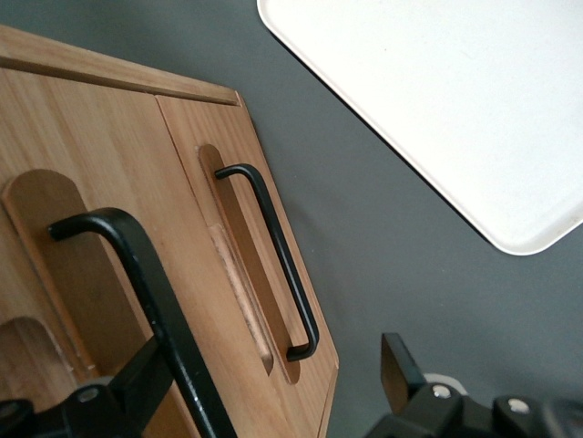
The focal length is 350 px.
### What depth would a depth sensor at the camera report for pixel (186, 149) (mm)? No need to be exact.
242 millimetres.

### Measured from the camera, is pixel (422, 237) farther than pixel (233, 158)? (yes/no)
Yes.

### Distance from camera: which is greater, pixel (280, 170) or pixel (413, 424)?
Pixel (280, 170).

### pixel (299, 418) or pixel (22, 380) nearer to camera
Pixel (22, 380).

### How far from pixel (422, 237) is pixel (413, 424) (mm)? No need to be exact.
322 millimetres.

